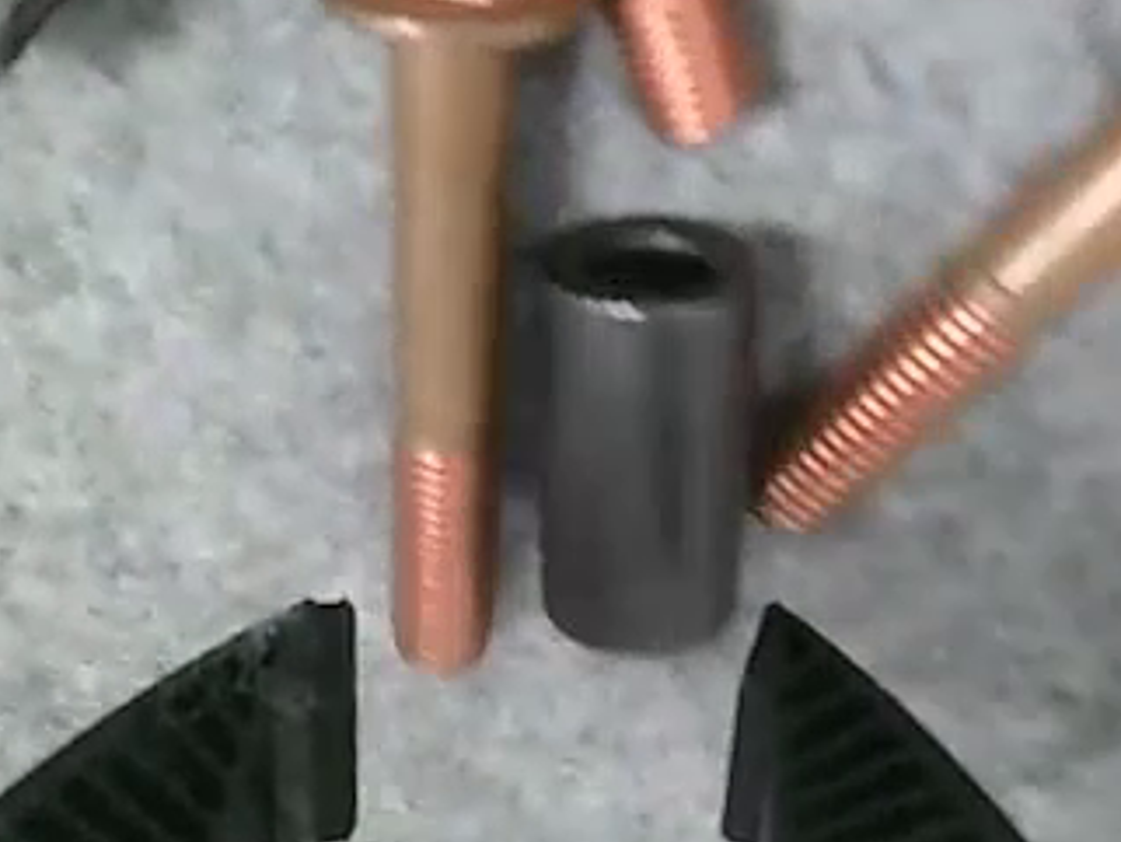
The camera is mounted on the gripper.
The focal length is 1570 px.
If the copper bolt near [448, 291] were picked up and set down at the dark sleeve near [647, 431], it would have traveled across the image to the right.
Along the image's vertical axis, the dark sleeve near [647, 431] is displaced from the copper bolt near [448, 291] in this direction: down.
